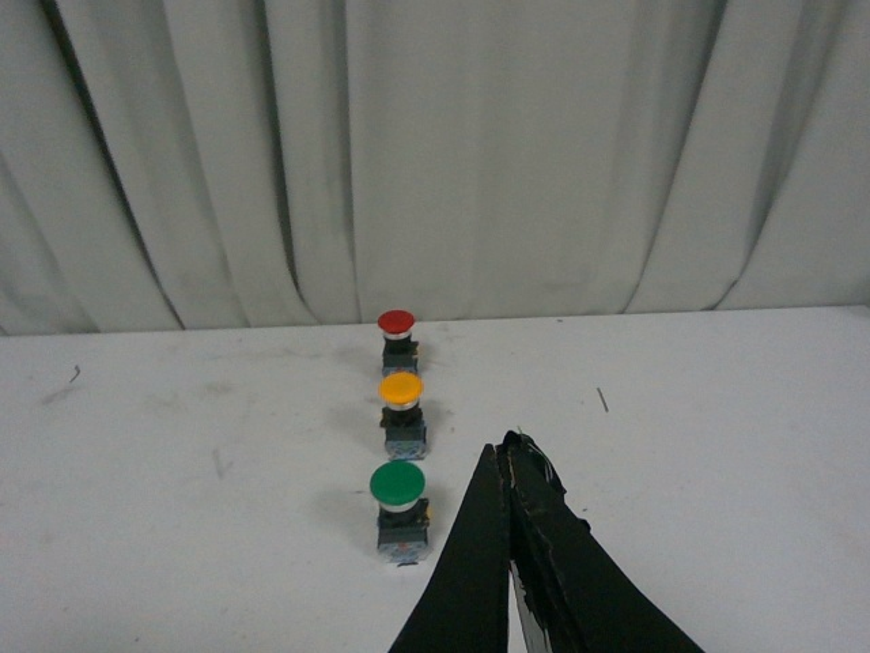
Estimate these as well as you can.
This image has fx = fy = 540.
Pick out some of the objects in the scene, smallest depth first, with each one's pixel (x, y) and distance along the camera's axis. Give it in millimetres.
1. green push button: [400, 483], 368 mm
2. yellow push button: [400, 391], 451 mm
3. gray curtain: [167, 163], 540 mm
4. red push button: [392, 323], 548 mm

